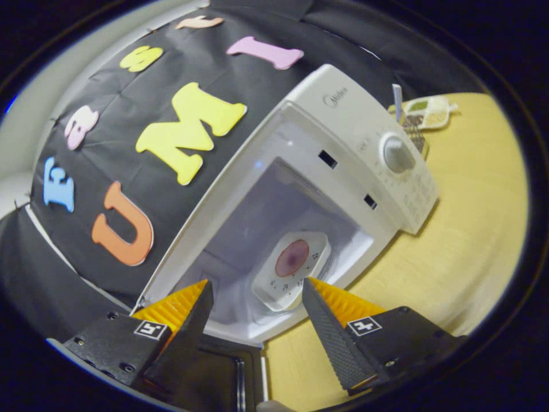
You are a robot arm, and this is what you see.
How far from the camera would you say point (334, 133) is? Round it. Tell me briefly.
Estimated at 0.14 metres.
the depth at the oven seen at (339, 109)? Round it. Tell me briefly.
That's 0.14 metres.
how about point (137, 261), is it farther than 0.87 metres from the camera
no
Tell me how far into the scene point (386, 174) sits, measured from the camera. Round it. Tell me briefly.
It's 0.16 metres away.
Given point (257, 75) and point (345, 258), return the one farther from the camera. Tell me briefly.
Point (257, 75) sits farther back.
